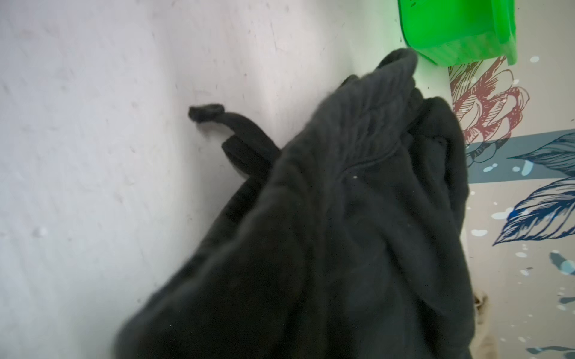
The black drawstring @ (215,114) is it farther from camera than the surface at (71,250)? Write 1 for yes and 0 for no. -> 1
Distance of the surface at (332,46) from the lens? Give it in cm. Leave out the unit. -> 17.7
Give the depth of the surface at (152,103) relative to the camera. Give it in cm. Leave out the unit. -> 9.0
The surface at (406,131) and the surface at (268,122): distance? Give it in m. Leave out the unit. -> 0.098
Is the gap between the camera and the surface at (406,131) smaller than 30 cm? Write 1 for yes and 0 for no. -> 1
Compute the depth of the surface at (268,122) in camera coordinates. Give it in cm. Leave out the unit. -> 12.9
